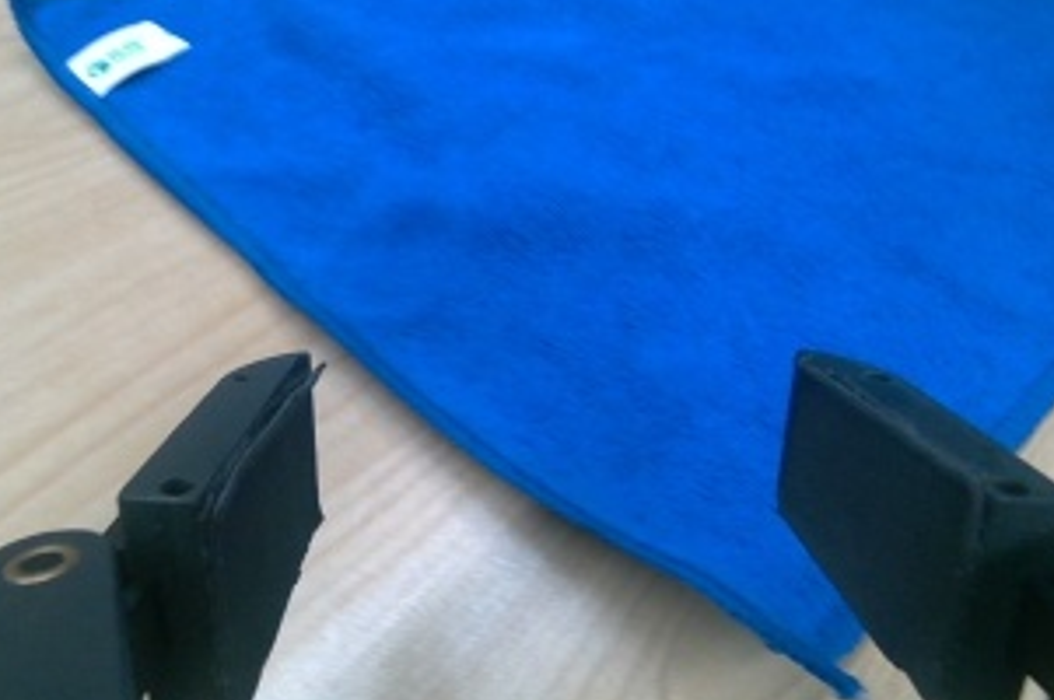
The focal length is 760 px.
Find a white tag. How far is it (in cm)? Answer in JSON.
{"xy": [138, 47], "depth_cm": 24.5}
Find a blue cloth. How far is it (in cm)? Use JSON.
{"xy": [607, 166], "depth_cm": 21.0}
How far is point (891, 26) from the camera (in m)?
0.244
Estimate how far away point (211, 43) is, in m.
0.248
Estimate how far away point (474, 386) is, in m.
0.172
